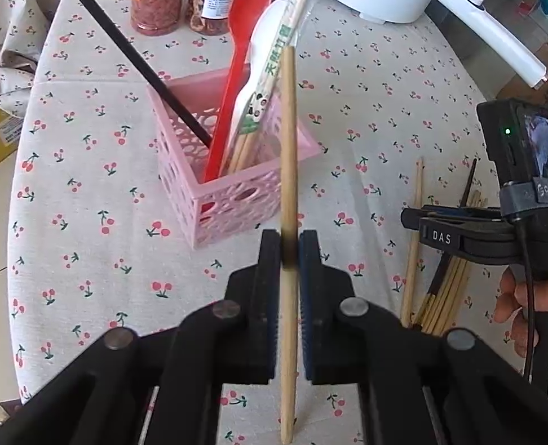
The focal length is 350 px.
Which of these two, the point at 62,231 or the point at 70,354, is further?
the point at 62,231

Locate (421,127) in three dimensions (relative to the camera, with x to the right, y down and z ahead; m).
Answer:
(0.173, -0.106, 0.370)

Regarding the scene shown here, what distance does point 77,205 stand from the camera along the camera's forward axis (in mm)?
237

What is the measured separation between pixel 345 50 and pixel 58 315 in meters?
0.415

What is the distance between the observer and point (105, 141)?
261 mm

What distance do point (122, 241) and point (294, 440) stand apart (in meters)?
0.189

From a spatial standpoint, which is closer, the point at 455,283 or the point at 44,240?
the point at 44,240

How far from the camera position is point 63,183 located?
238 mm

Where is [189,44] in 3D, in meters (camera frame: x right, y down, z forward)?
(-0.092, -0.184, 0.323)

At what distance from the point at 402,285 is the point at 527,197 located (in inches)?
5.67

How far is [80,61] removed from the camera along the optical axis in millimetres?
279

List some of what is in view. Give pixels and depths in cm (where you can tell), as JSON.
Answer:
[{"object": "red spoon", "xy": [242, 47], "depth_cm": 19.0}, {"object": "wooden chopstick", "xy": [288, 160], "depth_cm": 13.4}, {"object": "black chopstick", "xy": [106, 26], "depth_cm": 13.1}, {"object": "pink perforated basket", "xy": [234, 195]}]

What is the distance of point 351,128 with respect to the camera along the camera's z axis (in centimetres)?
34.0

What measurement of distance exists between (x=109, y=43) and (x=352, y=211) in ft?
0.976

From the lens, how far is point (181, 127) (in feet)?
0.716

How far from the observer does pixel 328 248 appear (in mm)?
281

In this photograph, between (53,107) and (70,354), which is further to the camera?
(53,107)

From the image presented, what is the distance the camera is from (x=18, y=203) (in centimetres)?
22.1
